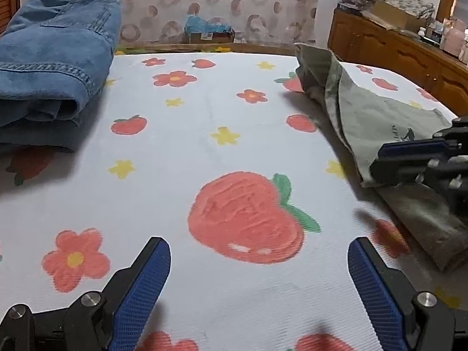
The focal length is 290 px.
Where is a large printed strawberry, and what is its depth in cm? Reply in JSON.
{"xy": [246, 216], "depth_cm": 18.0}
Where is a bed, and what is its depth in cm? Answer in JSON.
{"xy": [218, 304], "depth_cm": 13.1}
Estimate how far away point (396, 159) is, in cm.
18.0
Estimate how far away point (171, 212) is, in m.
0.17
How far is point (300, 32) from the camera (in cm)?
200.3
